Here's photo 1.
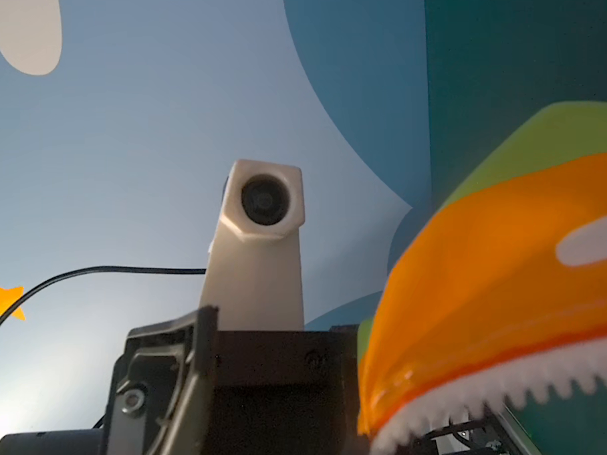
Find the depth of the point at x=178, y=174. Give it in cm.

70.3 cm

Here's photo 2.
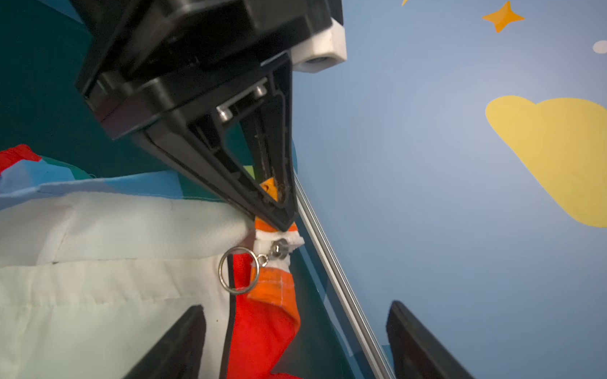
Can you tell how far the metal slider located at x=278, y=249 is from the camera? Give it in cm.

12.8 cm

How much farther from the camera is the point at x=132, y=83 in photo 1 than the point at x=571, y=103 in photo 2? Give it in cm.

24.1 cm

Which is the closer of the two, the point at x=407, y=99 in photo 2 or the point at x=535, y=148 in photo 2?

The point at x=535, y=148 in photo 2

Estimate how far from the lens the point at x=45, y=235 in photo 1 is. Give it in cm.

71.6 cm

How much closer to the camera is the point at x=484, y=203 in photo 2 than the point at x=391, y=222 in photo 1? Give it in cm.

23.3 cm

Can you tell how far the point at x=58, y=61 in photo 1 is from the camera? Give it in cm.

67.7 cm

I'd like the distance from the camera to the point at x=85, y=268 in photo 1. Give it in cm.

72.4 cm

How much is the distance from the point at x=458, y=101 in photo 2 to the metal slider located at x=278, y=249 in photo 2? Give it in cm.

55.9 cm

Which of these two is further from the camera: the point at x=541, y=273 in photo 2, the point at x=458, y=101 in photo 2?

The point at x=458, y=101 in photo 2

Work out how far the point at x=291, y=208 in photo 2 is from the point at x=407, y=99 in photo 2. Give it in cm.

54.7 cm

